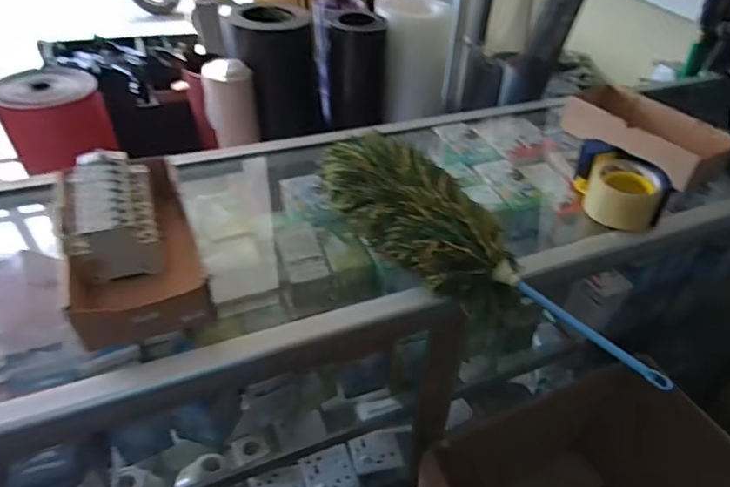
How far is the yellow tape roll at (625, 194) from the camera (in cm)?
69.1
